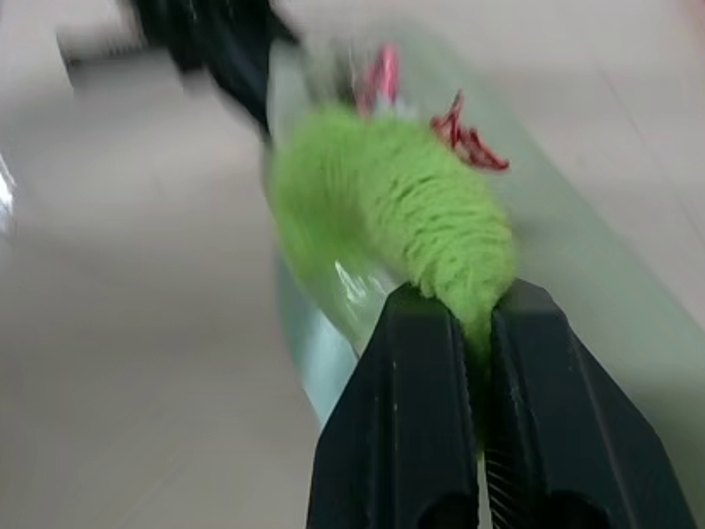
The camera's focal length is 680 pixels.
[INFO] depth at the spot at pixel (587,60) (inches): 16.5
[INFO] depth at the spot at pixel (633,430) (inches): 2.6
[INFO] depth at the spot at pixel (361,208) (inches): 4.0
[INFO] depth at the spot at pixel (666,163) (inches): 14.6
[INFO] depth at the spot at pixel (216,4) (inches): 9.4
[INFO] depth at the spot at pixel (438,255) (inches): 3.3
